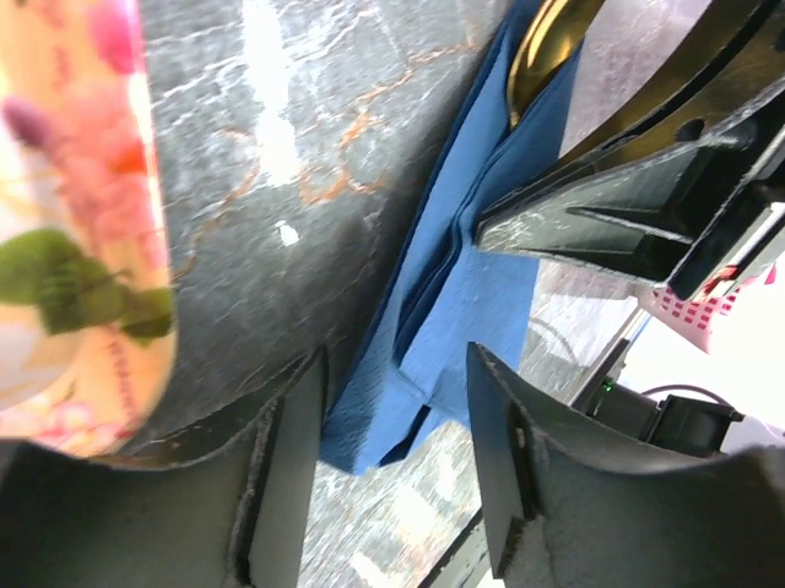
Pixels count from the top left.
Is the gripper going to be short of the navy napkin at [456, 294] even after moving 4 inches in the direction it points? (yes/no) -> no
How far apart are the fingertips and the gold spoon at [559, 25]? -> Around 0.131 meters, I'd say.
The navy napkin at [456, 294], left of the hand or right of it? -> My answer: right.
